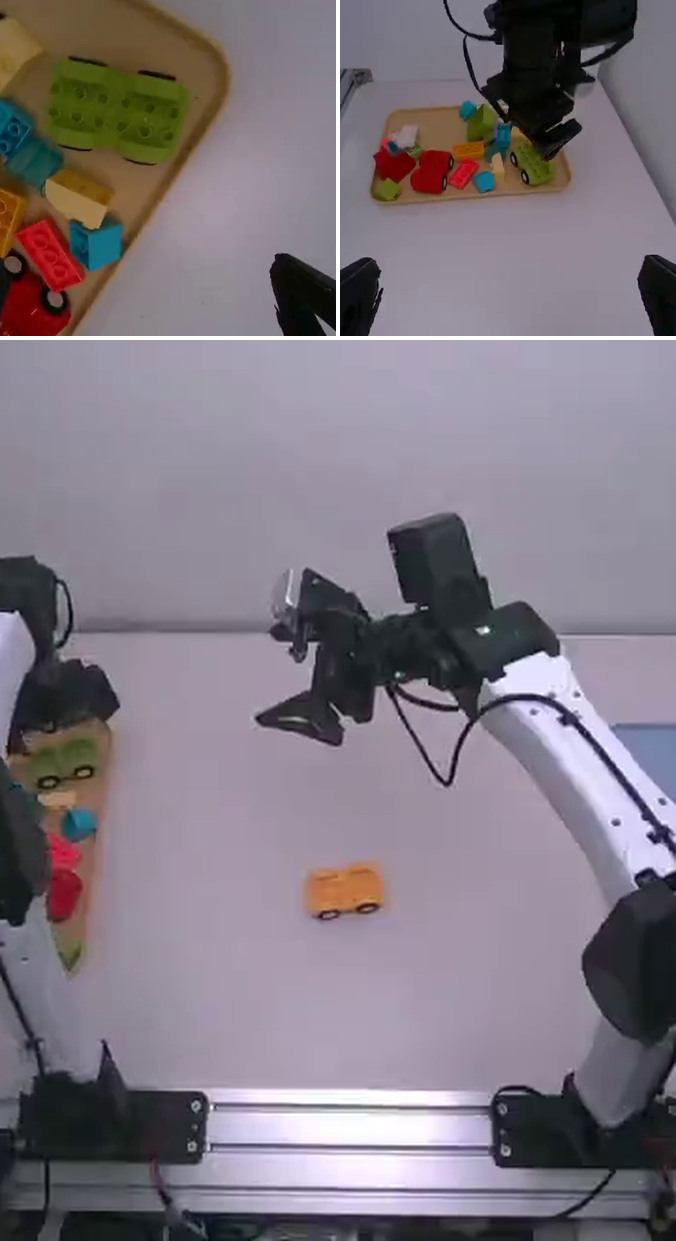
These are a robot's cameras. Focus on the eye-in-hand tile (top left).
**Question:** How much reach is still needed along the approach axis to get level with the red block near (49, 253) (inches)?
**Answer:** Close to 4.2 inches.

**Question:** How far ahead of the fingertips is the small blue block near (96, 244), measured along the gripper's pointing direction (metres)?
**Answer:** About 0.091 metres along the axis.

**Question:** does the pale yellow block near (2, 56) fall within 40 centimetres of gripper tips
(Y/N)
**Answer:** Y

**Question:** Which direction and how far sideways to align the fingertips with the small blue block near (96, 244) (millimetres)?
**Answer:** Maybe 33 millimetres left.

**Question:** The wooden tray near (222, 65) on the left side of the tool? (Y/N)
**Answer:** N

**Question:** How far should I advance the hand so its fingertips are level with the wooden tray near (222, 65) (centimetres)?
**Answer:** About 13.1 centimetres.

